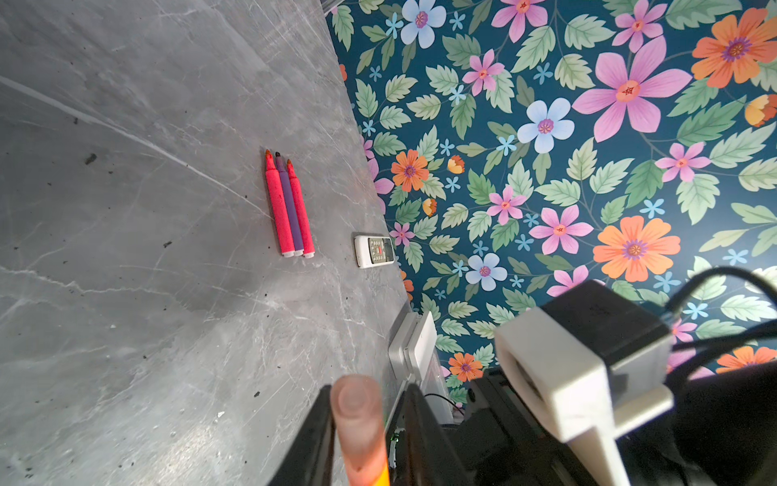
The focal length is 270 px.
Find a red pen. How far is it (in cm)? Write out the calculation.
Pixel: (273, 179)
Endpoints: (268, 149), (288, 256)
Apparent span = sqrt((288 - 268)^2 + (256 - 149)^2) = 109 px
Real span ≈ 12.4 cm
Distance from the camera = focal length * real span / apparent span = 270 * 12.4 / 109 = 30.7 cm
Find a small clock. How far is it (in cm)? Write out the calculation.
Pixel: (376, 254)
Endpoints: (373, 236), (377, 265)
Apparent span = sqrt((377 - 373)^2 + (265 - 236)^2) = 29 px
Real span ≈ 5.3 cm
Distance from the camera = focal length * real span / apparent span = 270 * 5.3 / 29 = 49.3 cm
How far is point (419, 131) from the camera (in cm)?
59.5
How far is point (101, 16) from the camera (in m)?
0.211
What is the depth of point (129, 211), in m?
0.204
